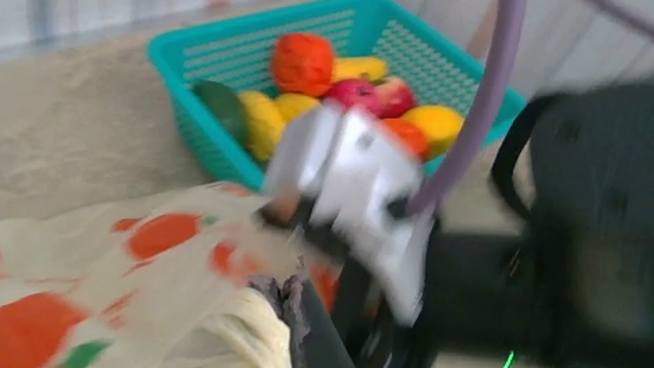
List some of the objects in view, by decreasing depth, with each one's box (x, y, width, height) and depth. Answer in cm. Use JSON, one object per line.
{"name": "yellow fruit", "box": [332, 57, 56, 24], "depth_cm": 67.9}
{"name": "red apple", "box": [375, 77, 43, 41], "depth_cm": 64.7}
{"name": "red apple", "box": [326, 79, 55, 37], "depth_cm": 61.0}
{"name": "yellow fruit", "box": [402, 106, 62, 52], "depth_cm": 60.4}
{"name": "yellow fruit", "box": [275, 93, 44, 30], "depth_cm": 59.3}
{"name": "orange fruit", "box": [271, 32, 64, 66], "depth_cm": 58.9}
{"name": "orange fruit", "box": [381, 118, 48, 44], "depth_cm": 56.8}
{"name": "yellow fruit", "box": [238, 91, 48, 71], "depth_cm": 56.4}
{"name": "green avocado", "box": [192, 81, 56, 65], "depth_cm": 55.2}

